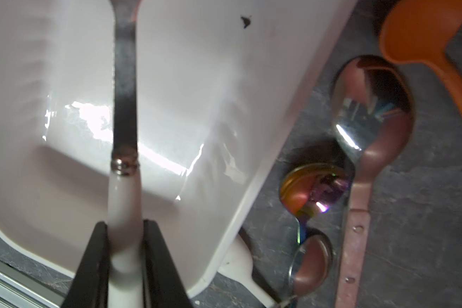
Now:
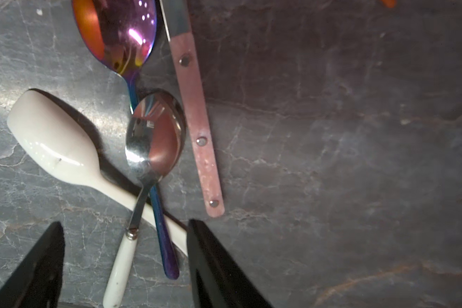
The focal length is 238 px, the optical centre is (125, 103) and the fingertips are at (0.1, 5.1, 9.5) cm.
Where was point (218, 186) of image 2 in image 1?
out of view
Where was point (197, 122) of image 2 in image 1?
[351, 267]
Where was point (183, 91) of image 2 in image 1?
[346, 245]
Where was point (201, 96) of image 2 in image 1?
[362, 253]
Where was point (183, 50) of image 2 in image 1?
[359, 222]
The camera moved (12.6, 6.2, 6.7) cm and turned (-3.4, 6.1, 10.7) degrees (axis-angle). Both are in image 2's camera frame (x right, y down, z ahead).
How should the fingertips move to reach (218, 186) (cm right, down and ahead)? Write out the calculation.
In image 1: out of view, so can't triangulate
Estimated depth ~ 15.0 cm
Right of the camera ~ 5.8 cm
Down from the camera ~ 4.9 cm
From the fingertips = (right, down, depth) - fingertips = (5.8, 4.9, 15.0) - (0.1, 5.1, 9.5) = (5.7, -0.2, 5.5) cm
Between the fingers? no
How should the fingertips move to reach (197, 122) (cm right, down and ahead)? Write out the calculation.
In image 1: (351, 267)
Lens distortion: small
With the camera's turn undone = (351, 267) rotated by (3.4, -6.1, -10.7) degrees = (323, 197)
Parallax in x = 323 - 197 = 126 px
Pixels from centre = 323 - 125 = 198 px
Depth = (focal length * move right - pixels from centre * move ahead) / parallax = (238 * 12.6 - 198 * 6.7) / 126 = (2998.8 - 1326.6) / 126 = 1672.2 / 126 = 13.3 cm
Right of the camera = (x - centre x) * depth / focal length = (197 - 125) * 13.3 / 238 = 4.0 cm
Down from the camera = (y - centre y) * depth / focal length = (122 - 103) * 13.3 / 238 = 1.1 cm
From the fingertips = (right, down, depth) - fingertips = (4.0, 1.1, 13.3) - (0.1, 5.1, 9.5) = (3.9, -4.0, 3.8) cm
Between the fingers? no
